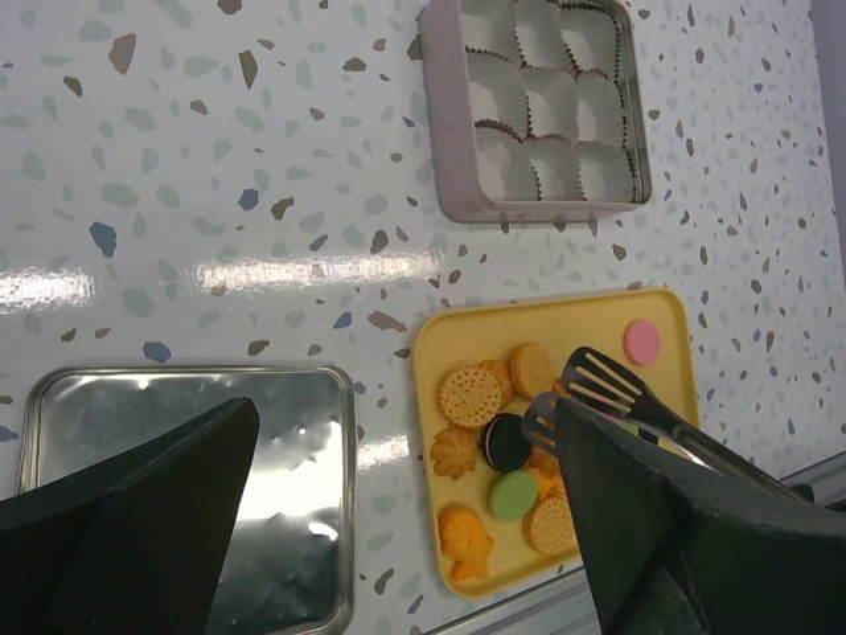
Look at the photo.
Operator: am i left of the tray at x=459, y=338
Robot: Yes
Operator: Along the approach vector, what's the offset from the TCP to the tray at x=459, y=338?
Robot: About 18.1cm
